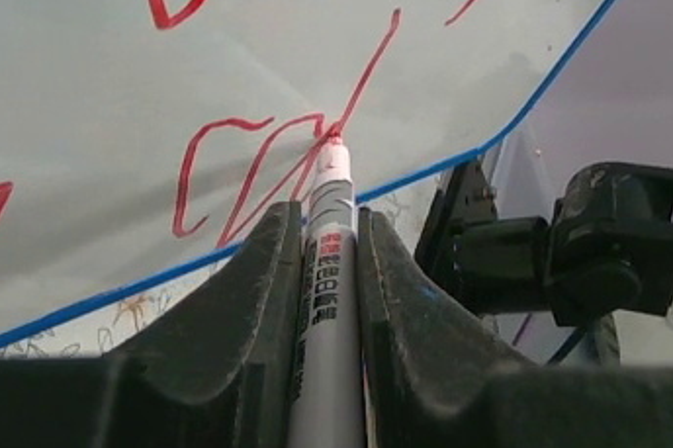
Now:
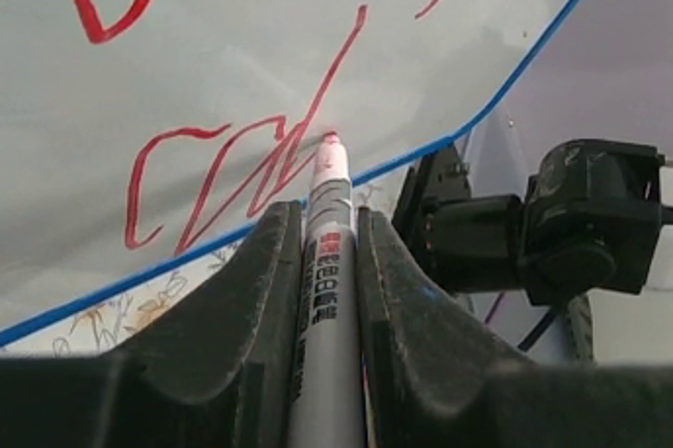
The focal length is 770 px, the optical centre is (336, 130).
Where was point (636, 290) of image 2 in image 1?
[663, 311]
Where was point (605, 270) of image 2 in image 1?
[631, 291]
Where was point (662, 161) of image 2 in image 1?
out of view
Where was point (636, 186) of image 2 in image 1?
[662, 209]
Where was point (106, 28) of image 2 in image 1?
[171, 16]
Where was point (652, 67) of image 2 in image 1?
out of view
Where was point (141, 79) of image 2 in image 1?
[197, 67]
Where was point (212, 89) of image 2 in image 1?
[258, 81]
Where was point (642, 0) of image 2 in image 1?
[668, 30]
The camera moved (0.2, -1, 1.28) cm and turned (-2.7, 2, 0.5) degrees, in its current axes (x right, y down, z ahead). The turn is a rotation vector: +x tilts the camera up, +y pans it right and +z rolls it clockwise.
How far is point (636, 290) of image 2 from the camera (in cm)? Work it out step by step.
Match in image 1: (663, 311)
Lens distortion: small
Without the rotation = (663, 311) rotated by (2.7, -2, -0.5) degrees = (630, 268)
Disparity in y = 268 - 290 = -22 px
Pixels from centre = 268 - 130 = 138 px
Depth = (focal length × move down - pixels from centre × move ahead) / disparity = (770 × (-1) - 138 × 1.28) / (-22) = (-770 - 176.64) / (-22) = -946.64 / (-22) = 43.0 cm
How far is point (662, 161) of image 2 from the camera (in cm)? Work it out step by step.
Match in image 1: out of view, so can't triangulate
Depth ≈ 44.3 cm
